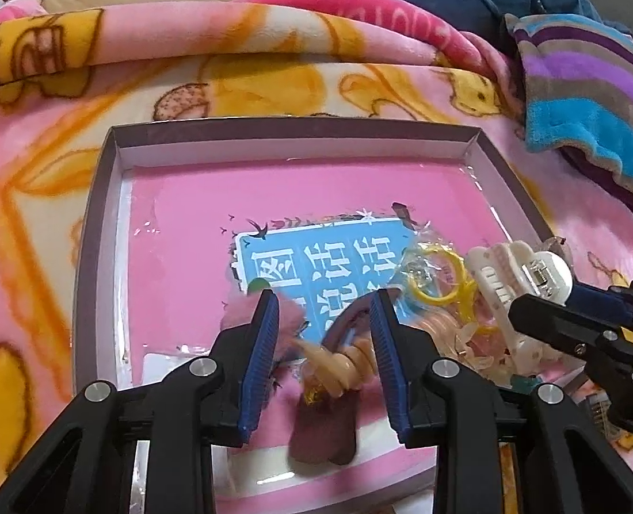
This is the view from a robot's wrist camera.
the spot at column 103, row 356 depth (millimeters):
147
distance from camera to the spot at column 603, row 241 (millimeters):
294
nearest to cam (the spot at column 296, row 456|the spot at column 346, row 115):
spot at column 296, row 456
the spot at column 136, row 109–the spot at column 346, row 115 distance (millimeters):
191
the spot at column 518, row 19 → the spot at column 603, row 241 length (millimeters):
348
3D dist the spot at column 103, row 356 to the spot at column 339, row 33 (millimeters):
356
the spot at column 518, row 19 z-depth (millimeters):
376
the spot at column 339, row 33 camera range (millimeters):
318
